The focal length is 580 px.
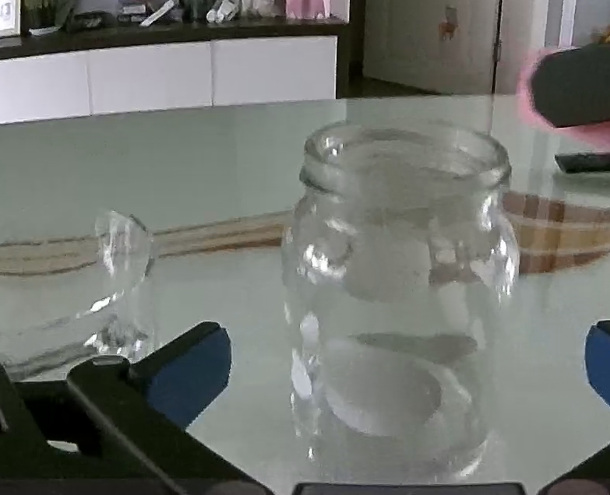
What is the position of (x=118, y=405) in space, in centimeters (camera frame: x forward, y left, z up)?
(8.8, 3.0, -2.5)

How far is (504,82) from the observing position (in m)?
2.454

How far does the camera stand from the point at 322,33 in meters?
1.673

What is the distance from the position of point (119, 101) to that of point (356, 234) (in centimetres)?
166.7

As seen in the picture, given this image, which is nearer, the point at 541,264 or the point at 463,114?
the point at 541,264

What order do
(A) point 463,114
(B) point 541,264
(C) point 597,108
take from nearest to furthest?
(C) point 597,108, (B) point 541,264, (A) point 463,114

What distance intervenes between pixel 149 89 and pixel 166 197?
1299 millimetres

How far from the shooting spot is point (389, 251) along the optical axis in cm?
14.8

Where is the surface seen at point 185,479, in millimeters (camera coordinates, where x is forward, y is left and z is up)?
(69, 16, -29)

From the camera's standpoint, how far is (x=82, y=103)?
1.641 m

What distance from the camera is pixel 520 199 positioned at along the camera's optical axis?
0.450 meters

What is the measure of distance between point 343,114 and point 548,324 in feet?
1.488

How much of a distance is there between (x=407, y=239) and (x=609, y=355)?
0.188 ft

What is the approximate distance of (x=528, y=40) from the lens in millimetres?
2246

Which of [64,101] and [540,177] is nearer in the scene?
[540,177]

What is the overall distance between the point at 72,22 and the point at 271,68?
0.744 metres

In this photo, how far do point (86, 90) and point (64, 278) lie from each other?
144.4cm

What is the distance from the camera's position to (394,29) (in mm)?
2798

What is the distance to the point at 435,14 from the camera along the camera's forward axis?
8.514 ft

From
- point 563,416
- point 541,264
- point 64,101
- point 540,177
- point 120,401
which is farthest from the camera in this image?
point 64,101

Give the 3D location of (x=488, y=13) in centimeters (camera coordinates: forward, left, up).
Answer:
(239.5, -79.9, 104.2)

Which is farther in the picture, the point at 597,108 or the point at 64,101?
the point at 64,101

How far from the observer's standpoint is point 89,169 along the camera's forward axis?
0.545 m
